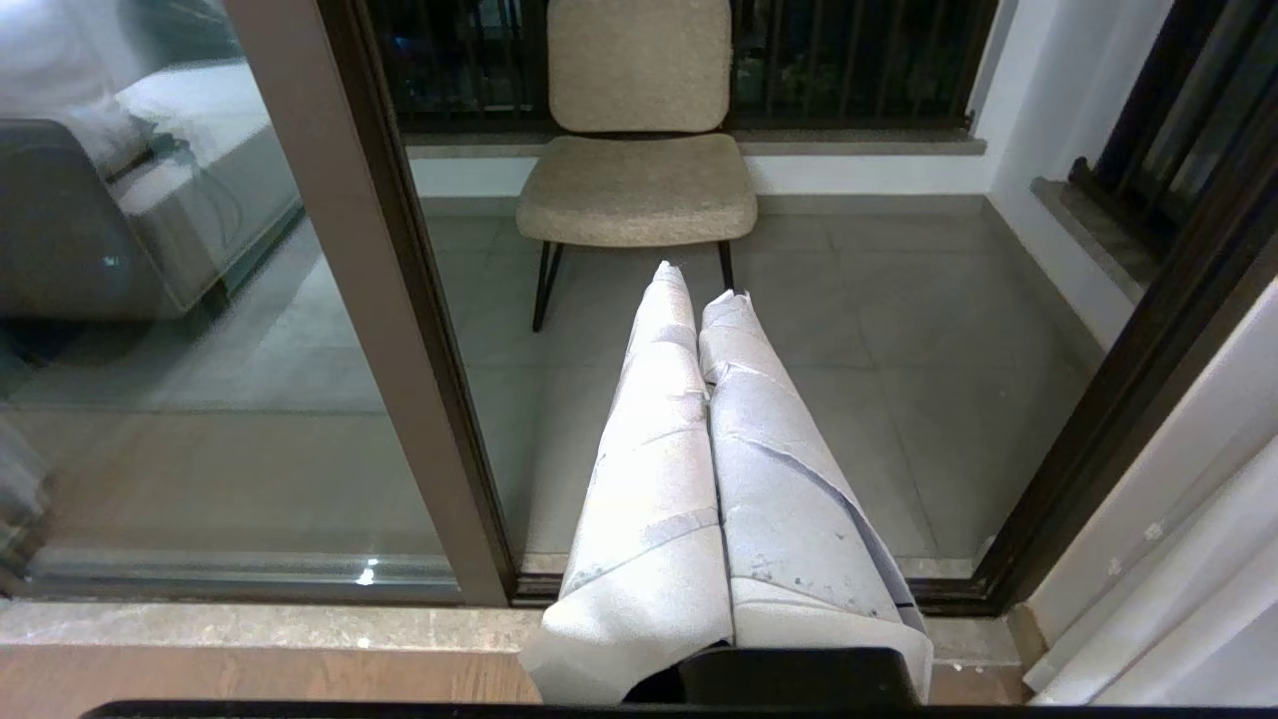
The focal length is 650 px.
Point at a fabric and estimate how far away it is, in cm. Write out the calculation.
Position in the image: (636, 53)
Endpoints: (548, 66), (729, 66)
Span in the image = 729 - 548 = 181 px
Real span ≈ 51.2 cm
Distance = focal length × real span / span in the image = 650 × 51.2 / 181 = 183.9 cm
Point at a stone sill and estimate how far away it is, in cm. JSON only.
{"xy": [854, 143], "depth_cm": 207.8}
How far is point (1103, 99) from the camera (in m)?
1.698
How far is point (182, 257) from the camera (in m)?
0.664
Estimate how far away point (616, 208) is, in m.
1.607
